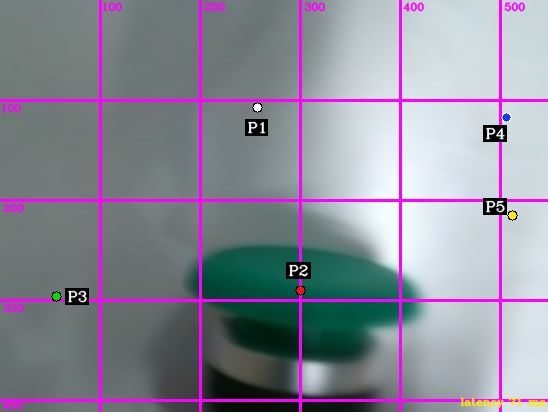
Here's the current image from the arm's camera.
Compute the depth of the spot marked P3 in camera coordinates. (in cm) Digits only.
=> 17.3
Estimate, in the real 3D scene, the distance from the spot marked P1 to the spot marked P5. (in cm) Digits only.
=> 6.1
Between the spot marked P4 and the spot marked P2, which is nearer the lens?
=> spot marked P2
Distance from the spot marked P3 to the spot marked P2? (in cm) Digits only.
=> 7.3
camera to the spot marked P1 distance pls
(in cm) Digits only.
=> 16.8
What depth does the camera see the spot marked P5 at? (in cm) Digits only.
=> 17.3
